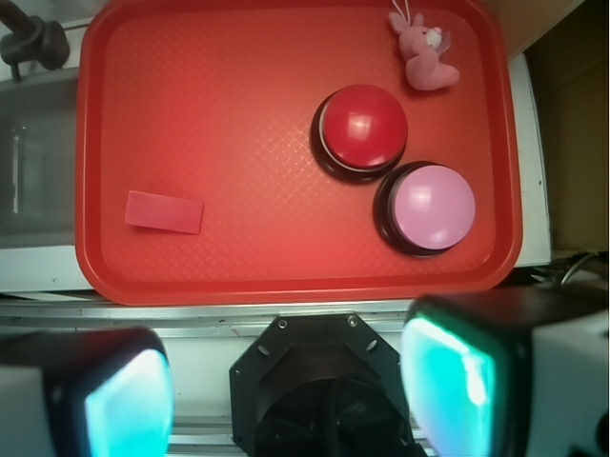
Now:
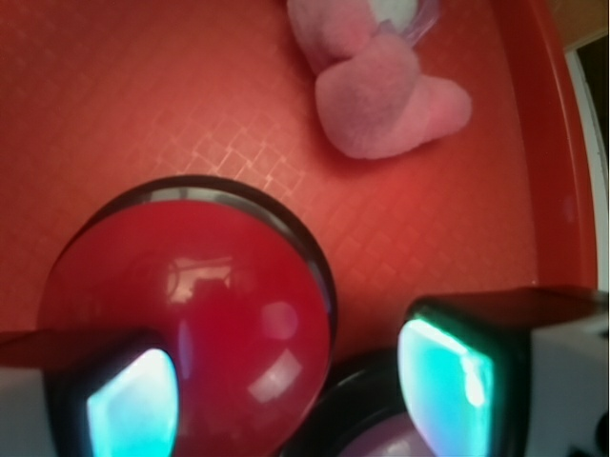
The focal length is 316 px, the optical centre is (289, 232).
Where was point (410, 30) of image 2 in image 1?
[439, 49]
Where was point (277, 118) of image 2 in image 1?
[390, 76]
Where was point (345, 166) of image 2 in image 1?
[413, 95]
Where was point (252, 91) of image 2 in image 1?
[382, 66]
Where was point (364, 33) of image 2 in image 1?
[424, 48]
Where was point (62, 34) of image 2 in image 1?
[317, 38]
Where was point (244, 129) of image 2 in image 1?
[378, 78]
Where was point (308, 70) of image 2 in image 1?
[402, 60]
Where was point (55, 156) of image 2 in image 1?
[313, 78]
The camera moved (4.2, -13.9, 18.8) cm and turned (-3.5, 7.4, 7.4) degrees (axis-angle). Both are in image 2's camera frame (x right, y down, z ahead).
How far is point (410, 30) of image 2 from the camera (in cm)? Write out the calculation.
In image 1: (439, 49)
Lens distortion: too large to triangulate
Depth ≈ 8.9 cm
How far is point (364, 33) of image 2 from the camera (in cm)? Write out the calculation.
In image 1: (424, 48)
Lens distortion: too large to triangulate
Depth ≈ 7.7 cm
